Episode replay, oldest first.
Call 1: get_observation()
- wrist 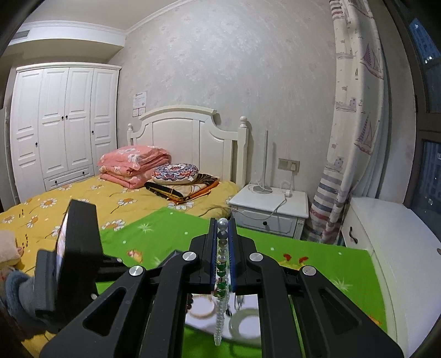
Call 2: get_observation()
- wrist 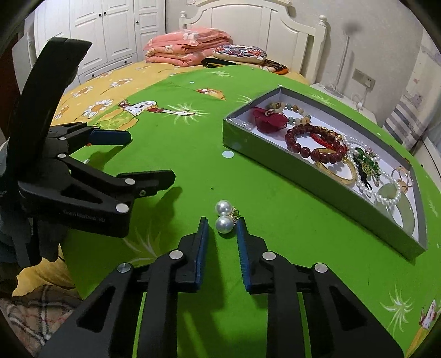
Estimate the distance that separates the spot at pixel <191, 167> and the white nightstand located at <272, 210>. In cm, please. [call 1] 71.7
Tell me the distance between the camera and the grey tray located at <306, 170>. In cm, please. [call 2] 13.9
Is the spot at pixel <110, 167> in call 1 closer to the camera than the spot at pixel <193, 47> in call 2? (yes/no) no
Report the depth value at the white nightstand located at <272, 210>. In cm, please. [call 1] 101.0
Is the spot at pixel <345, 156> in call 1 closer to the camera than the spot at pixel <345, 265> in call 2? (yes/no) no
